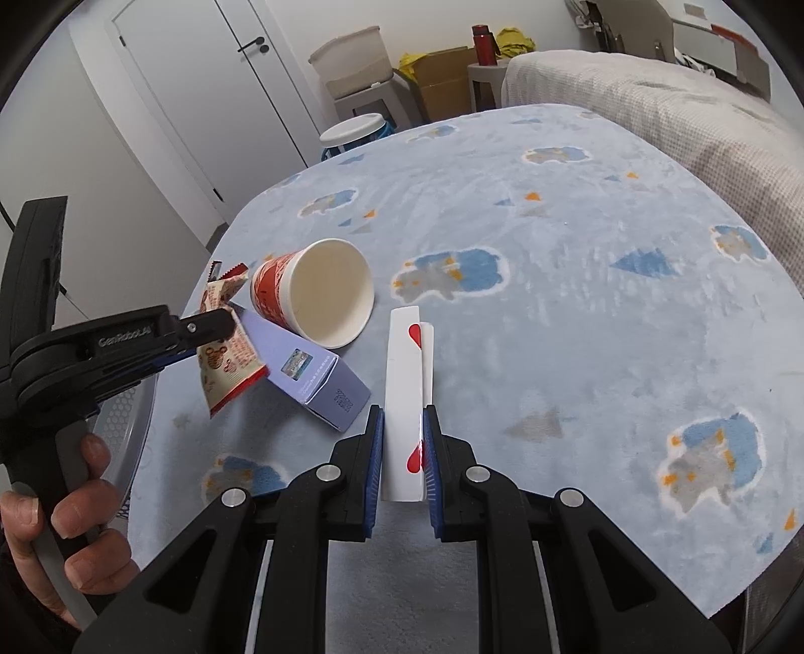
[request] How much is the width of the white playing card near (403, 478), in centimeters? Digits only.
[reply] 1.5
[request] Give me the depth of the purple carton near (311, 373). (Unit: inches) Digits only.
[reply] 6.0
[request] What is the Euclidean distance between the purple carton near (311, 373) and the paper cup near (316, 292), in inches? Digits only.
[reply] 2.3
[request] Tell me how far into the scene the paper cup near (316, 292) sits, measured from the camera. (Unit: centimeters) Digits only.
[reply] 18.8
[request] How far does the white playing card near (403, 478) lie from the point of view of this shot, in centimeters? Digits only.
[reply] 10.8
